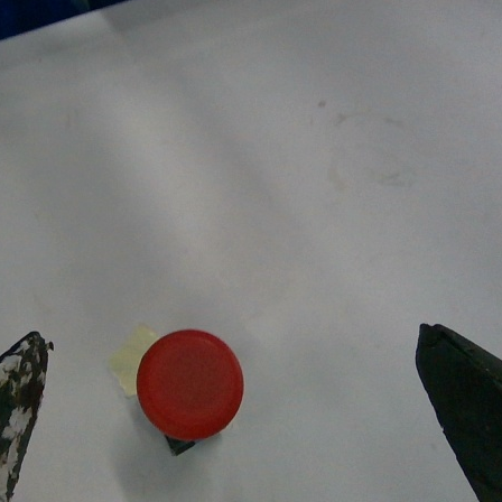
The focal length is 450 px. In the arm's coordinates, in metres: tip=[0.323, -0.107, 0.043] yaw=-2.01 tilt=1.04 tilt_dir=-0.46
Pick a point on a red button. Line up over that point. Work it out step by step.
Red button: pixel (188, 383)
Spot straight below the gripper: (219, 400)
Gap right in the image ≈ -0.011 m
Gap up in the image ≈ 0.006 m
Image right, in the arm's axes = (cos(yaw), sin(yaw)) = (cos(-2.01), sin(-2.01)) = (-0.425, -0.905)
Image up, in the arm's axes = (-sin(yaw), cos(yaw)) = (0.905, -0.425)
Move = gap right * image right + gap up * image up = -0.011 * (-0.425, -0.905) + 0.006 * (0.905, -0.425) = (0.010, 0.007) m
Goal = tip + move = (0.323, -0.107) + (0.010, 0.007) = (0.333, -0.100) m
Distance to move = sqrt(0.010^2 + 0.007^2) = 0.012 m
Lined up before moving (within 0.02 m)? 0.012 < 0.02, so yes
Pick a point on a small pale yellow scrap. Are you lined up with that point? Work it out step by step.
Small pale yellow scrap: pixel (127, 358)
Spot straight below the gripper: (219, 400)
Gap right in the image ≈ -0.042 m
Gap up in the image ≈ 0.035 m
Image right, in the arm's axes = (cos(yaw), sin(yaw)) = (cos(-2.01), sin(-2.01)) = (-0.425, -0.905)
Image up, in the arm's axes = (-sin(yaw), cos(yaw)) = (0.905, -0.425)
Move = gap right * image right + gap up * image up = -0.042 * (-0.425, -0.905) + 0.035 * (0.905, -0.425) = (0.050, 0.023) m
Goal = tip + move = (0.323, -0.107) + (0.050, 0.023) = (0.373, -0.084) m
Distance to move = sqrt(0.050^2 + 0.023^2) = 0.055 m
Lined up (within 0.02 m)? 0.055 >= 0.02, so no
